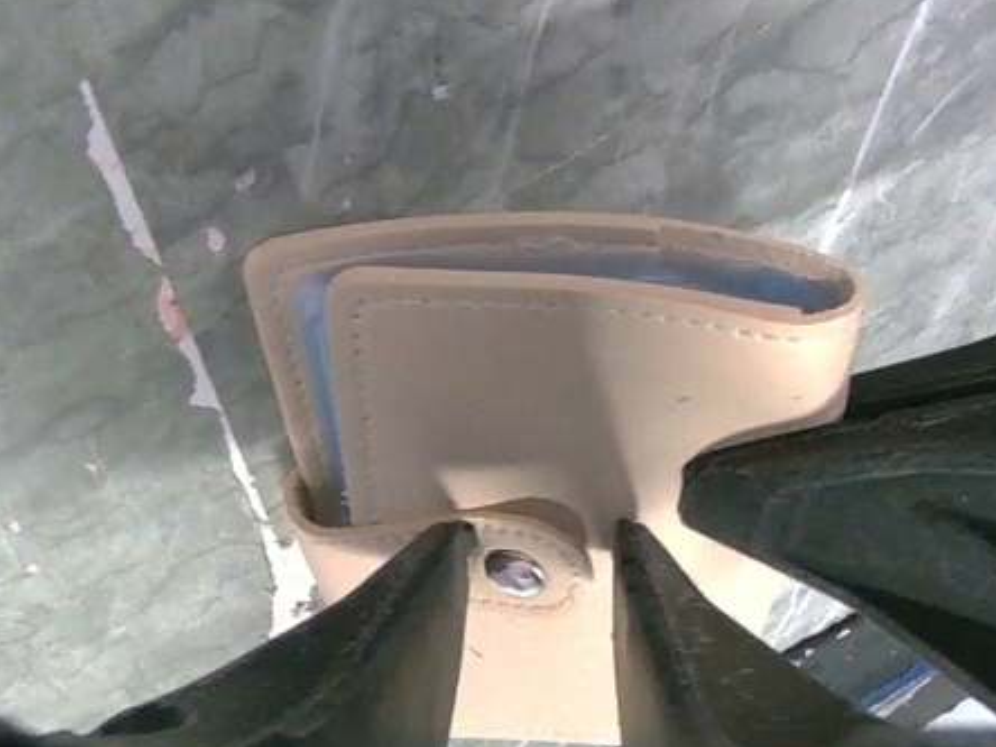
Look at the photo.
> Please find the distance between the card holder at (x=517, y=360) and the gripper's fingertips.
1.4 in.
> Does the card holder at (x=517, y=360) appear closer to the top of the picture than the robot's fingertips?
Yes.
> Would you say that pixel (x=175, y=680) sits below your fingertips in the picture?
Yes.
